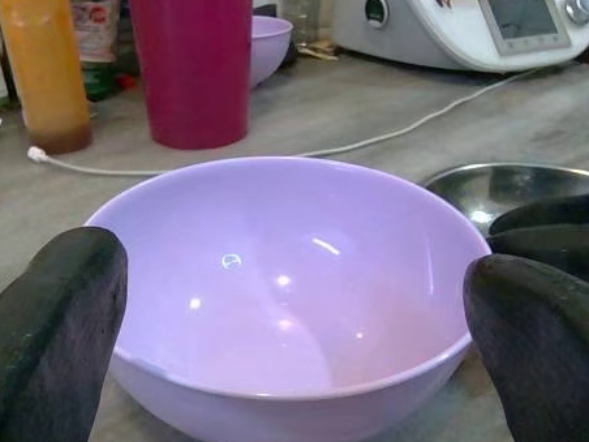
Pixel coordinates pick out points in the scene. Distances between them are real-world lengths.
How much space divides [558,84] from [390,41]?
0.632ft

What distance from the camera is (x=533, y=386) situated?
0.082 metres

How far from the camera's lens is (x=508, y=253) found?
0.224 metres

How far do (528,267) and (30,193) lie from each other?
13.33 inches

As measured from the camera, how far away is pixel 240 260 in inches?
9.66

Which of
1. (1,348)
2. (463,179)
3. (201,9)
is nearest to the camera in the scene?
(1,348)

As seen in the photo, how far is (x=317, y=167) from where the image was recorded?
0.242 m

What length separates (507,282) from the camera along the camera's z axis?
0.090 meters

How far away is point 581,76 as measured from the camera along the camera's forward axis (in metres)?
0.629

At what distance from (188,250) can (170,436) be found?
7.9 cm

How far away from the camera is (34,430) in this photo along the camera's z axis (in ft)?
0.197

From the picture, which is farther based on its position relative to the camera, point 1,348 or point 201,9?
point 201,9

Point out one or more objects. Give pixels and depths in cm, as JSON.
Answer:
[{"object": "lilac bowl", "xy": [283, 286], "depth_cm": 24.7}]

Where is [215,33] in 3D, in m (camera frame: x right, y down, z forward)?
(-0.059, -0.139, 0.390)

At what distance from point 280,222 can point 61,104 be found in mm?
245

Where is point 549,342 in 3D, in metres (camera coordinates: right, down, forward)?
(0.036, 0.017, 0.077)

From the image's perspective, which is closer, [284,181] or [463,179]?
[284,181]

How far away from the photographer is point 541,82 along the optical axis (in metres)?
0.603
